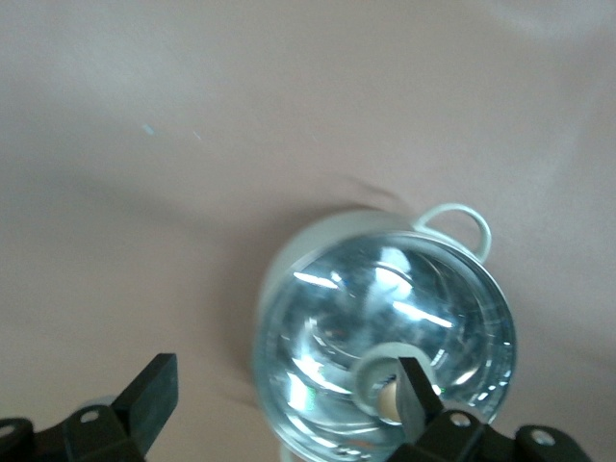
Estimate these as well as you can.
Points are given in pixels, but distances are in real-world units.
Distance (the point at (406,328), the point at (267,89))	31.2cm
the point at (267,89) vs the point at (555,346) closest	the point at (267,89)
the point at (29,229) depth from viewpoint	43.5cm
camera-nearest of the point at (53,151) and the point at (596,402)	the point at (53,151)
measured depth of the point at (406,328)	42.4cm
line length the point at (555,346) to the point at (262,118)	47.5cm
